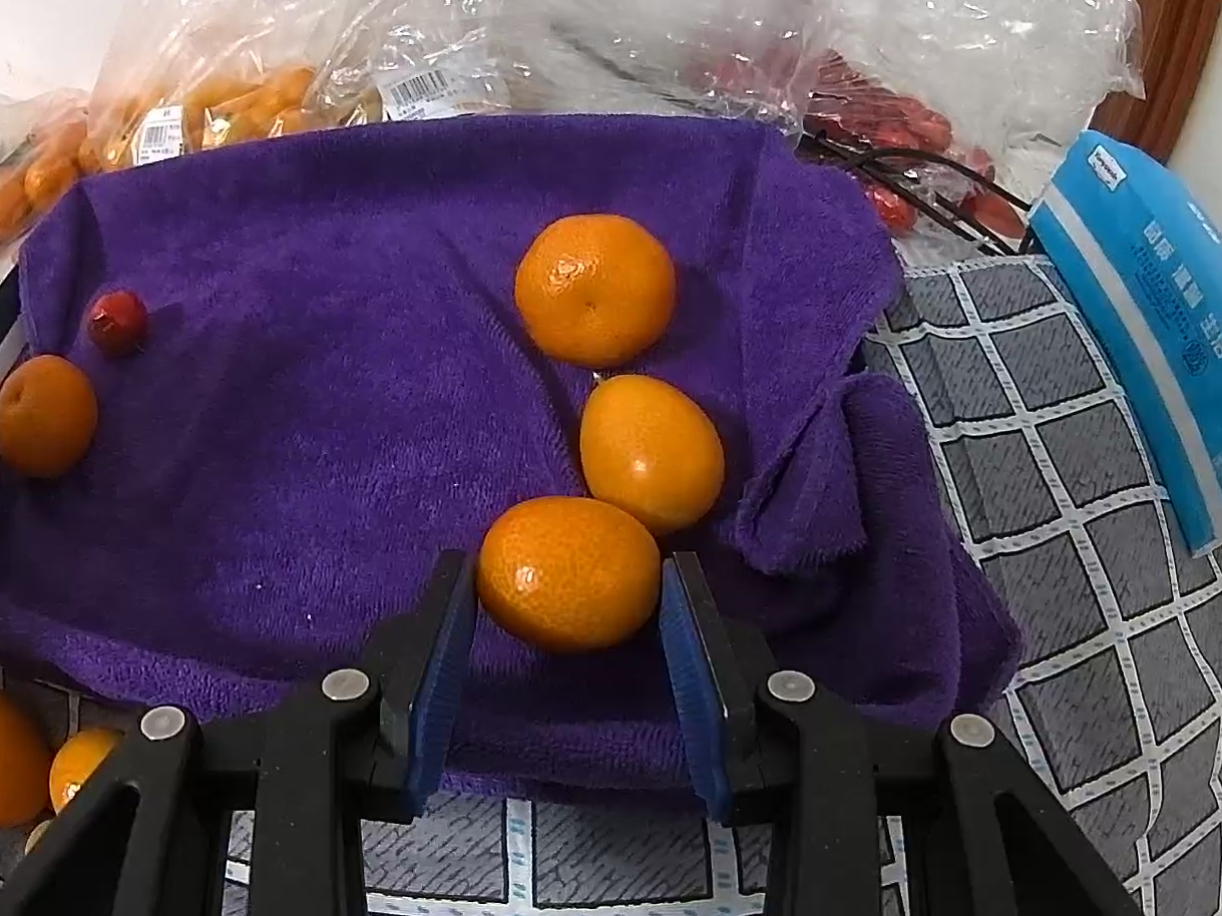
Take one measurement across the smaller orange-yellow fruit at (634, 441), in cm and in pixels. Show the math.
Physical size ~ 3.7 cm
Endpoints: (584, 410), (718, 494)
Size in the image = sqrt((718 - 584)**2 + (494 - 410)**2) = 158 px
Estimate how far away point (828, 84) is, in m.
0.236
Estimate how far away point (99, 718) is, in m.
0.114
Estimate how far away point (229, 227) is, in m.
0.224
